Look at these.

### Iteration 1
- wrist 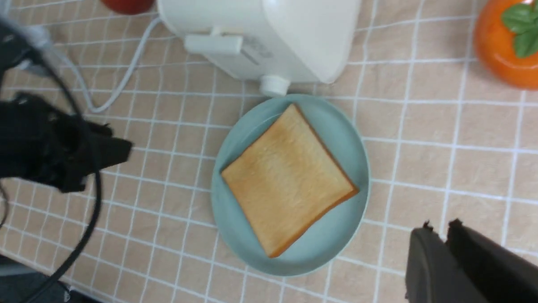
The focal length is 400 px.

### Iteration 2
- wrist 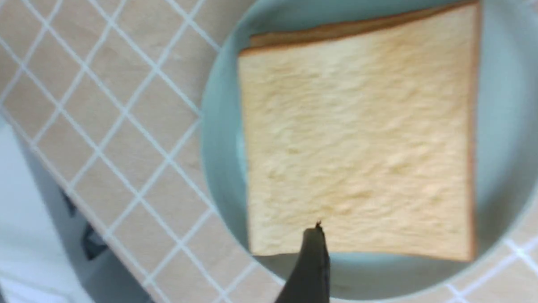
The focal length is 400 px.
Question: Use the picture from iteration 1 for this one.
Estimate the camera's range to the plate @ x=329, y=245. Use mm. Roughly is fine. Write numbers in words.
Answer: three hundred ninety-eight millimetres

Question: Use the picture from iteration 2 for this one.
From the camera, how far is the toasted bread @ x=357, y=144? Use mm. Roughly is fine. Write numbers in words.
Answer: two hundred fifteen millimetres

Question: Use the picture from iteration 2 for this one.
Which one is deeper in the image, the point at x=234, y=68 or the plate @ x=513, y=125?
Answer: the point at x=234, y=68

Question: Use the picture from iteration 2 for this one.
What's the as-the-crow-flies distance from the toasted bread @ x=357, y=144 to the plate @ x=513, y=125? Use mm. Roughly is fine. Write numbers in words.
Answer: seventy-six millimetres

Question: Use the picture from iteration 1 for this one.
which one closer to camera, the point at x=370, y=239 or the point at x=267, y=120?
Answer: the point at x=370, y=239

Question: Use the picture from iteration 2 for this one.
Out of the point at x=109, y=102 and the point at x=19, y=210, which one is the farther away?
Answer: the point at x=19, y=210

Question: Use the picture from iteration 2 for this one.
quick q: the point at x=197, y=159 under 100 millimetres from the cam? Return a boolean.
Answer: false

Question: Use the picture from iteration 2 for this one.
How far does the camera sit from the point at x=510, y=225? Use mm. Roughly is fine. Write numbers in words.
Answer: two hundred millimetres

